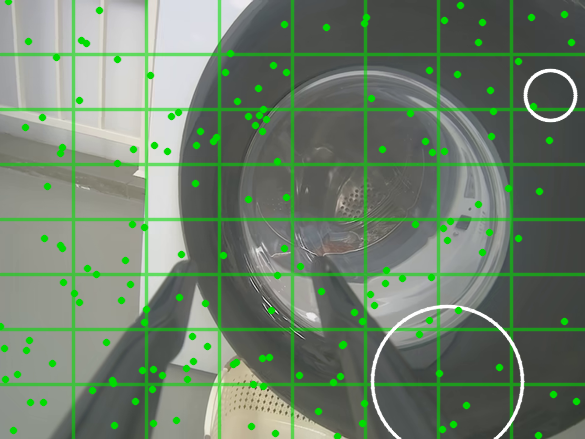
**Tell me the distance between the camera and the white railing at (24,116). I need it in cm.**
98.9 centimeters

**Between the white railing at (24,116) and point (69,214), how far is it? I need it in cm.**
45.7 centimeters

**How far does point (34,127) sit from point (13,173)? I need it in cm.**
20.4 centimeters

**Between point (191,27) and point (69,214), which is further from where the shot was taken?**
point (69,214)

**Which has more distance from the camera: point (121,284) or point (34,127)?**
point (34,127)

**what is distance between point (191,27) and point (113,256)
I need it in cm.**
70.8 centimeters

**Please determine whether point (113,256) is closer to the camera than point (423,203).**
no

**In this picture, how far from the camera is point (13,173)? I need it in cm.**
105.3 centimeters

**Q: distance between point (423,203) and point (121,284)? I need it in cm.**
72.0 centimeters

